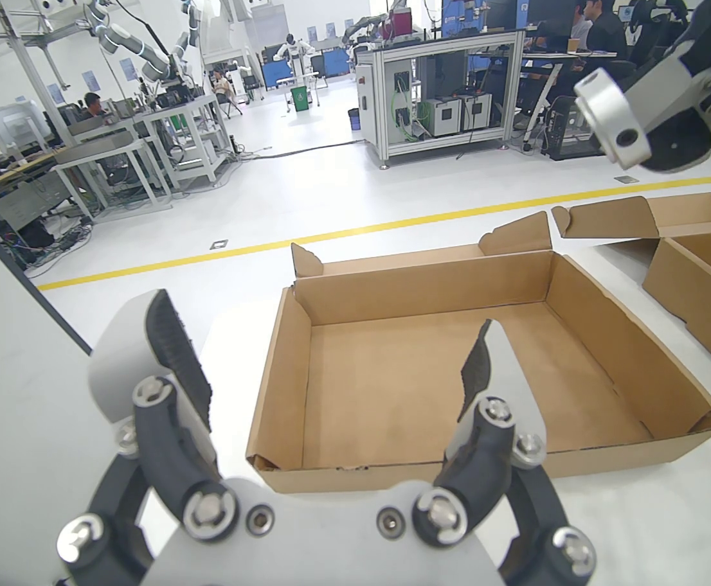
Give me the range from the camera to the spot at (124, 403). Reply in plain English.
The spot at (124, 403) sits 7 cm from the camera.
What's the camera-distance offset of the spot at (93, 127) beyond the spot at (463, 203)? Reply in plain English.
The depth gap between the spot at (463, 203) and the farther spot at (93, 127) is 79 cm.
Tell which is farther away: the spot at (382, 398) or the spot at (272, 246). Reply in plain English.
Of the spot at (382, 398) and the spot at (272, 246), the camera is farther from the spot at (272, 246).
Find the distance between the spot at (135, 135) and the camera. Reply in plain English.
The spot at (135, 135) is at a depth of 294 cm.
